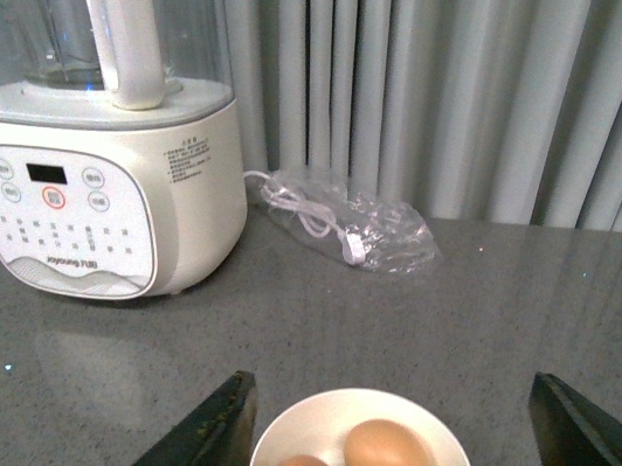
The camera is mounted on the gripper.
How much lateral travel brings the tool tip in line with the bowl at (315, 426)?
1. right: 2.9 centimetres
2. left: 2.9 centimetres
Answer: 2
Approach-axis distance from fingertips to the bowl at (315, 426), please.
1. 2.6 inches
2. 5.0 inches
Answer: 2
